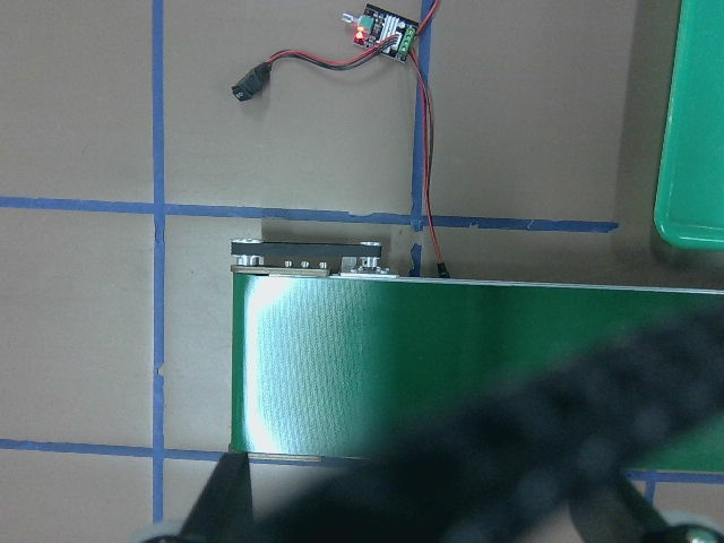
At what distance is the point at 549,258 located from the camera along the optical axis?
486 mm

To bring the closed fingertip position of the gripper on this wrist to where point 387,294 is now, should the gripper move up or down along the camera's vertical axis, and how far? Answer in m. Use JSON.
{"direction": "up", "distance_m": 0.041}

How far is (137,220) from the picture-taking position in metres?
0.488

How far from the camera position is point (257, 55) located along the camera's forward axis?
46.9 cm

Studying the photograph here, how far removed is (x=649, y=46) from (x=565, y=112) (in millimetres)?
92

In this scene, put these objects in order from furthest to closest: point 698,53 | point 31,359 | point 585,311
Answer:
point 31,359 → point 698,53 → point 585,311

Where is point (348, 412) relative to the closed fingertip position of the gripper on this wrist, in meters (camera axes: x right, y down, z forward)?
(-0.026, 0.056, 0.268)

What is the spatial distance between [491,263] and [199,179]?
280mm

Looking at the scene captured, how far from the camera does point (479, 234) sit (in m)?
0.484

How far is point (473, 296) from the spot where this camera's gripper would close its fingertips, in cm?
26.9

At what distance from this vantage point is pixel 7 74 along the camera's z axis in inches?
18.72

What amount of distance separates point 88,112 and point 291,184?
0.196m

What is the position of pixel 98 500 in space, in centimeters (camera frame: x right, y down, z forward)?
(-26.5, 22.6, 52.2)

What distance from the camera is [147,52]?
47.1 cm

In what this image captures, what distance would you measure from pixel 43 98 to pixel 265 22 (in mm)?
215

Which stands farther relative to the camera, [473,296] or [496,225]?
[496,225]

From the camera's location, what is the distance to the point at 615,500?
4.64 inches

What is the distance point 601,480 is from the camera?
12.8cm

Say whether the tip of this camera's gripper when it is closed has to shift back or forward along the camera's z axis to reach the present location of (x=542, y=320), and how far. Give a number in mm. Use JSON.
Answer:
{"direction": "forward", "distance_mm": 256}

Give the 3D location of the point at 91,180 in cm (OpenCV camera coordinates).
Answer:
(-25.3, -8.6, 48.5)

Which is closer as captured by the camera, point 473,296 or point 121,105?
point 473,296

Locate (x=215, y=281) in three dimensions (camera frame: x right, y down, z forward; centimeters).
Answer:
(-14.1, 0.7, 49.4)

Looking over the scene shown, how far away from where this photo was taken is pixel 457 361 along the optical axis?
421mm

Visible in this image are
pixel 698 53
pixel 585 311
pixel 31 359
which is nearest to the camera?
pixel 585 311

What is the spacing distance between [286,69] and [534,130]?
0.752 feet

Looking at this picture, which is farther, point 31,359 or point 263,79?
point 31,359

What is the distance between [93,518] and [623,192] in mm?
602
